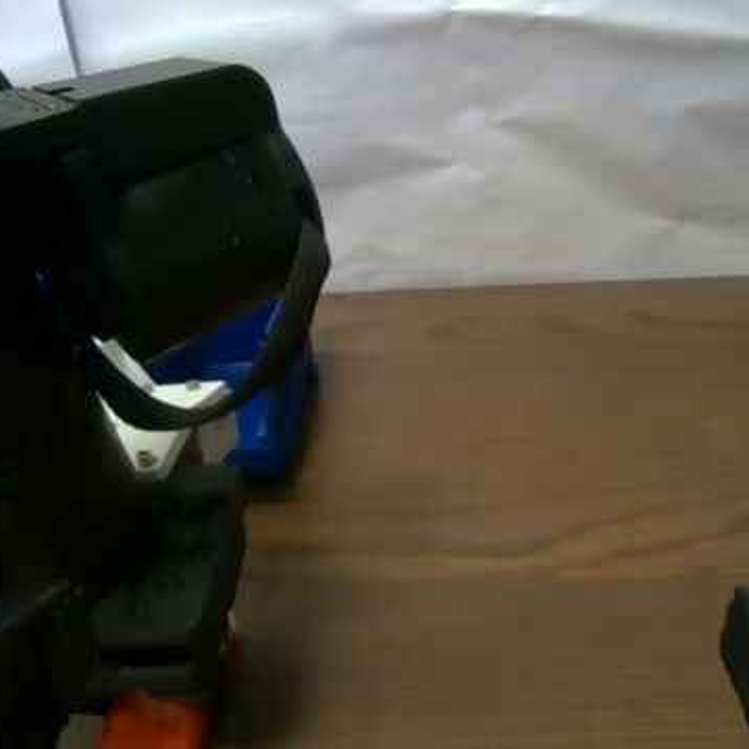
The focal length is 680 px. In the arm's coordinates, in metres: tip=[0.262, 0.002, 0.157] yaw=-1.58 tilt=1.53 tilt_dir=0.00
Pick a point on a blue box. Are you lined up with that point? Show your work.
Blue box: pixel (217, 356)
Spot straight below the gripper: below the picture
Gap right in the picture: about -0.161 m
Gap up in the picture: about 0.362 m
Picture right, in the arm's axes = (cos(yaw), sin(yaw)) = (cos(-1.58), sin(-1.58)) = (-0.009, -1.000)
Picture up, in the arm's axes = (-sin(yaw), cos(yaw)) = (1.000, -0.009)
Move = gap right * picture right + gap up * picture up = -0.161 * (-0.009, -1.000) + 0.362 * (1.000, -0.009) = (0.363, 0.158) m
Target = tip + move = (0.262, 0.002) + (0.363, 0.158) = (0.625, 0.160) m
Distance to move = sqrt(0.363^2 + 0.158^2) = 0.396 m
Lined up (within 0.02 m)? 0.396 >= 0.02, so no
